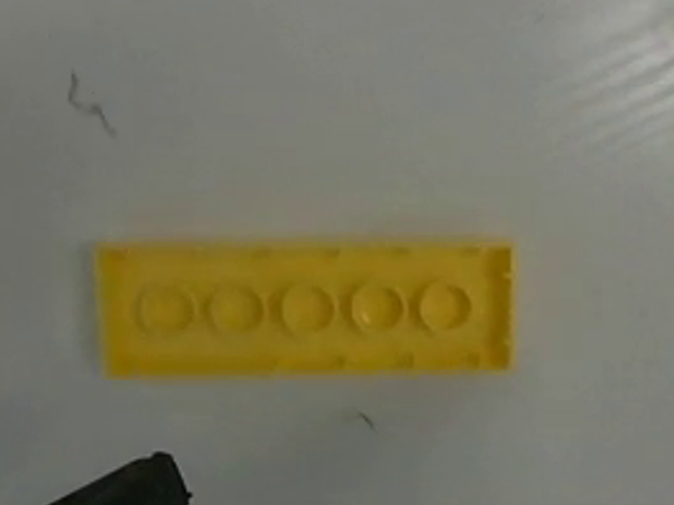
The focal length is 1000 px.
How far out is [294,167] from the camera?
0.793 ft

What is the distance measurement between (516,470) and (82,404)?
0.108m

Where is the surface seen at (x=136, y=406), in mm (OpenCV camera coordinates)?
(-48, 38, 254)

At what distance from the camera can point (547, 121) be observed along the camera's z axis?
0.774 feet

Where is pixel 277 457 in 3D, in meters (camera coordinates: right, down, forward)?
(-0.015, 0.052, 0.253)

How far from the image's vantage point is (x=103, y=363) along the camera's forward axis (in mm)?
243

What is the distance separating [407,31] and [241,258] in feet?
0.213

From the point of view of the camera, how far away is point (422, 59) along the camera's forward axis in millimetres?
236

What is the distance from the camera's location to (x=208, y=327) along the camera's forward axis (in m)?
0.241

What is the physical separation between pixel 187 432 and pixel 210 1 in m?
0.102

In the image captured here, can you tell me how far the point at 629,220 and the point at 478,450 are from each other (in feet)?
0.226

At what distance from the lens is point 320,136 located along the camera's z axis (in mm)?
240

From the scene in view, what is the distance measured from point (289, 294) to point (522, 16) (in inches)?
3.29

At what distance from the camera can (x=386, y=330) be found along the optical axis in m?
0.240

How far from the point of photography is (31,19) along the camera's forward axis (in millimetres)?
241

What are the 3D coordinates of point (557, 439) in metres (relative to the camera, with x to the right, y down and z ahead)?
(0.056, 0.048, 0.248)

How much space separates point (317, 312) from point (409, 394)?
3.1 centimetres

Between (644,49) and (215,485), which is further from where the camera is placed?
(215,485)

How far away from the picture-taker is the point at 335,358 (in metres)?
0.241
